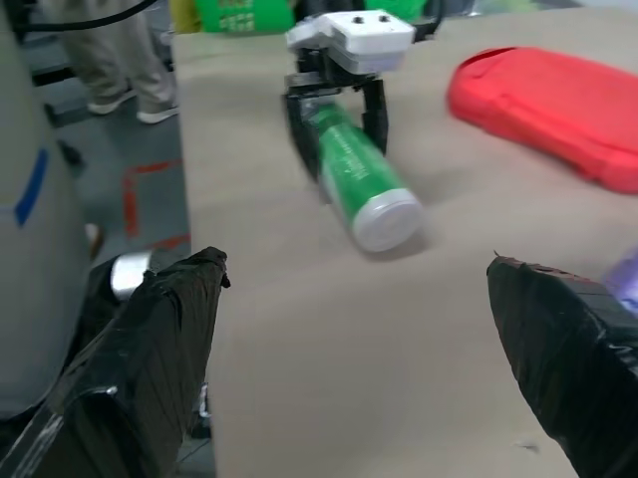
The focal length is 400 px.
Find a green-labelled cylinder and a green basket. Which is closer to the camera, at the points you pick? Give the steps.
Green-labelled cylinder: pixel (380, 209), depth ≈ 24.9 cm
Green basket: pixel (222, 15), depth ≈ 53.9 cm
Comparison: 24.9 < 53.9
Answer: green-labelled cylinder
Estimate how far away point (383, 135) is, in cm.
31.6
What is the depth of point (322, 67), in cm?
27.9
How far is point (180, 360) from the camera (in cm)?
7.1
